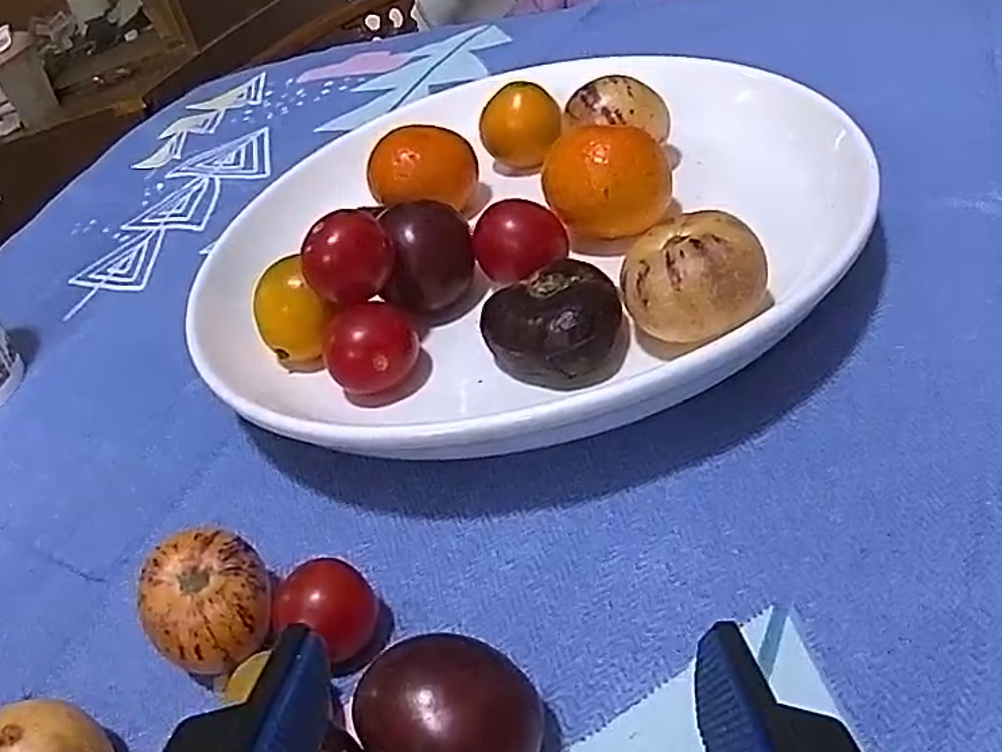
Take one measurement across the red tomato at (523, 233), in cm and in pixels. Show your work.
True size: about 3.0 cm
Edges: (475, 257), (556, 217)
Apparent size = sqrt((556 - 475)^2 + (257 - 217)^2) = 90 px
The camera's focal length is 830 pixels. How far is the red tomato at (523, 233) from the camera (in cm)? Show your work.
Distance from the camera = focal length * true size / apparent size = 830 * 3.0 / 90 = 27.7 cm
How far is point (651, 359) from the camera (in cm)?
24.8
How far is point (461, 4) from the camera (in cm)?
132.0
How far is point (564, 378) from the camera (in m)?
0.24
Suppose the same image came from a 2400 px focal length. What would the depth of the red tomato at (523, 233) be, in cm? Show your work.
Distance from the camera = focal length * true size / apparent size = 2400 * 3.0 / 90 = 80.0 cm
